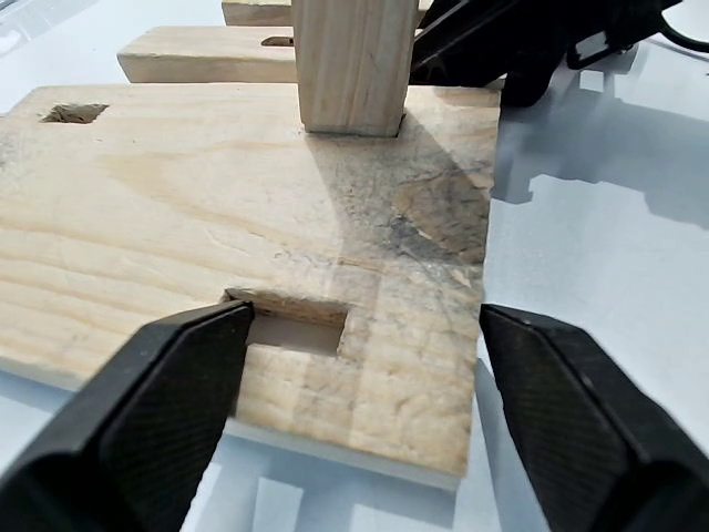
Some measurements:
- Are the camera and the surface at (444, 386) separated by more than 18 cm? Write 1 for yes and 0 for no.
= 0
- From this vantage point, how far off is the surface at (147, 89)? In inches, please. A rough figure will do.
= 6
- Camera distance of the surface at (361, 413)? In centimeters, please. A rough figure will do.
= 8
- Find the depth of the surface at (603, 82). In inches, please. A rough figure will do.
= 8
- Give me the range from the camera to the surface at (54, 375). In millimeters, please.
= 88
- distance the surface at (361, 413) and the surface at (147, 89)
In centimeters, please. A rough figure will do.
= 18
